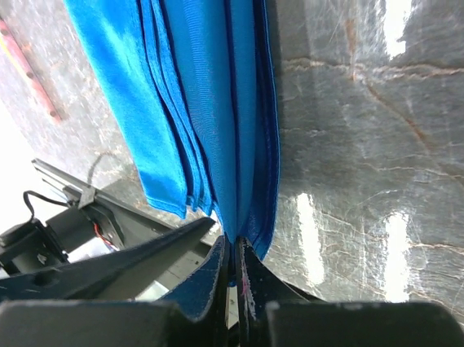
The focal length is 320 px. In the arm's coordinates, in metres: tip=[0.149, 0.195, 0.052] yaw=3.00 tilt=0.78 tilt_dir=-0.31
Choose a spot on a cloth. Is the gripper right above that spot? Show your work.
Cloth: pixel (183, 68)
Where the gripper would land: (278, 204)
Gap right in the image: about -0.062 m
Gap up in the image: about 0.055 m
Image right, in the arm's axes = (cos(yaw), sin(yaw)) = (cos(3.00), sin(3.00)) = (-0.990, 0.141)
Image up, in the arm's axes = (-sin(yaw), cos(yaw)) = (-0.141, -0.990)
Move = gap right * image right + gap up * image up = -0.062 * (-0.990, 0.141) + 0.055 * (-0.141, -0.990) = (0.054, -0.063) m
Goal = tip + move = (0.149, 0.195) + (0.054, -0.063) = (0.203, 0.132) m
Distance to move = sqrt(0.054^2 + (-0.063)^2) = 0.083 m
Lined up (within 0.02 m)? 0.083 >= 0.02, so no
